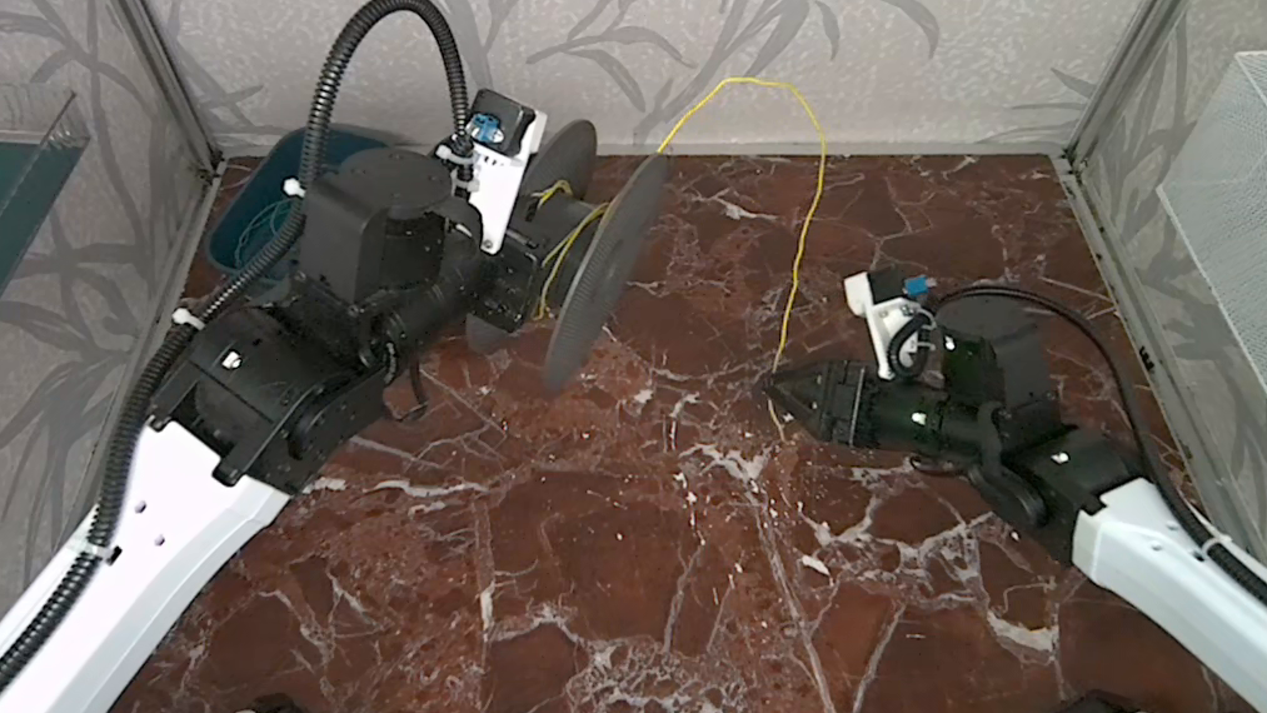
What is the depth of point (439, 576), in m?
0.881
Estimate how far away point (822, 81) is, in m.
1.199
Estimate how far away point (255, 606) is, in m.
0.863
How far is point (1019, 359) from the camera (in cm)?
61.1
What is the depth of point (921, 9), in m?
1.119
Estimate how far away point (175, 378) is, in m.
0.440
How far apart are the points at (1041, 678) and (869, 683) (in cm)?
15.4
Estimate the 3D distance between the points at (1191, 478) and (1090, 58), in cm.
52.5
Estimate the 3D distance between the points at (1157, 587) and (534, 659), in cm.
52.3
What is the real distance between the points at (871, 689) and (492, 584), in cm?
35.5
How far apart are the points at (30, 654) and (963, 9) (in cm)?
109.8
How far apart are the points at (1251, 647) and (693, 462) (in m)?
0.539
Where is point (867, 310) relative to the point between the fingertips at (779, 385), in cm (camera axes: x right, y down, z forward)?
6.0, -7.0, -5.6
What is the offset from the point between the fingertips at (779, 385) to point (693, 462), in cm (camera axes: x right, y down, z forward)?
-6.0, 10.6, 15.8
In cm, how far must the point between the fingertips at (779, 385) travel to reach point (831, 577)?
22.1
